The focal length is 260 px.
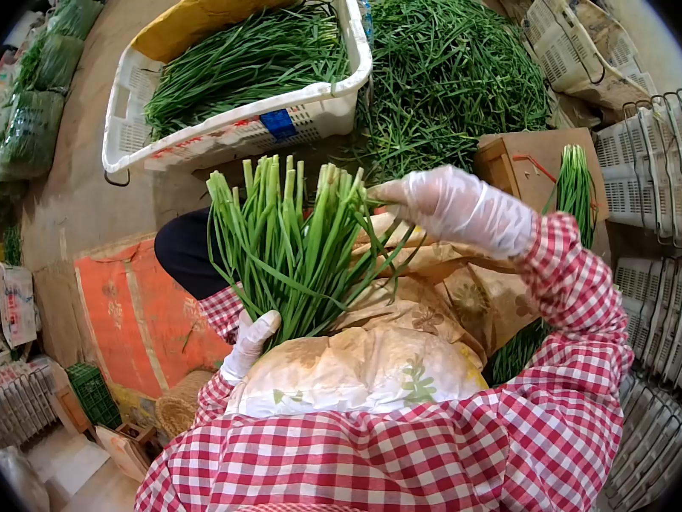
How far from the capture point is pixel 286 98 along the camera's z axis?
38.5cm

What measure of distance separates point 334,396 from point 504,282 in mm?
314

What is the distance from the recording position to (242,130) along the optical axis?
0.51 metres

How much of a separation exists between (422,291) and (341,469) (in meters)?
0.32

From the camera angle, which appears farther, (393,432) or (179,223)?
(179,223)

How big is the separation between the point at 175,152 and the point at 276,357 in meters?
0.56

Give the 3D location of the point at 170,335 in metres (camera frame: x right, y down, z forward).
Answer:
(-0.684, 0.316, 0.851)

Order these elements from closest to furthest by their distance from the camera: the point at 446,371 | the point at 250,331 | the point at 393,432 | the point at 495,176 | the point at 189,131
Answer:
the point at 393,432 < the point at 446,371 < the point at 250,331 < the point at 189,131 < the point at 495,176

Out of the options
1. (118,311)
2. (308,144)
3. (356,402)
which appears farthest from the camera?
(118,311)

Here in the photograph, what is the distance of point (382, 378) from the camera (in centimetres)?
20.2

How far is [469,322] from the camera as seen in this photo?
39.1cm

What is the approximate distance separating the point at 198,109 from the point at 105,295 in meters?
1.00

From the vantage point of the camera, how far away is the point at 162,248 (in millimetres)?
363

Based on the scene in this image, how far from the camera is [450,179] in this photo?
0.659 ft

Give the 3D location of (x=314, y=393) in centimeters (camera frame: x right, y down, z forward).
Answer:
(-2.1, 11.0, 18.8)

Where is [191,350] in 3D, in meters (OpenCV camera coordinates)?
(-0.578, 0.363, 0.841)

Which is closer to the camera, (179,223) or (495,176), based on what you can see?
(179,223)

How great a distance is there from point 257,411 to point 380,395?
0.11 metres

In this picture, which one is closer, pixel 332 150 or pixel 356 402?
pixel 356 402

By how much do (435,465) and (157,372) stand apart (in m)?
1.24

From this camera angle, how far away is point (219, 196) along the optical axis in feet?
0.83

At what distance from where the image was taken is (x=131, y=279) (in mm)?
844

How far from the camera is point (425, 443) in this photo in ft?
0.39
